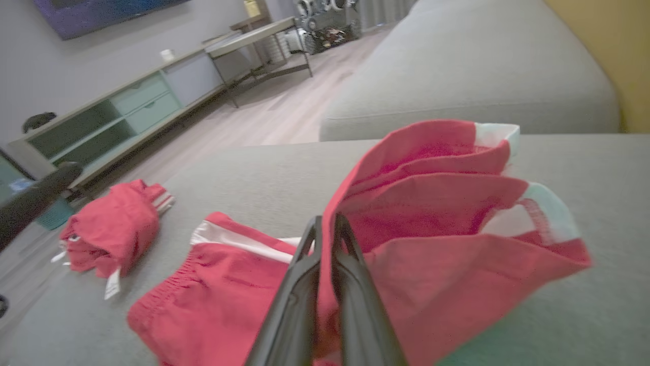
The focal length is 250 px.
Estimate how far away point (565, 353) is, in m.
0.129
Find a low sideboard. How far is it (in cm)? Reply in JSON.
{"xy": [116, 112], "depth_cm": 173.1}
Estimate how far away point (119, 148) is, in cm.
178.0
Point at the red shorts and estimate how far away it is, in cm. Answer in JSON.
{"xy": [432, 218], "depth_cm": 12.9}
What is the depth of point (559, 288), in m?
0.151
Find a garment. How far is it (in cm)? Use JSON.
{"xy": [109, 234], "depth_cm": 30.4}
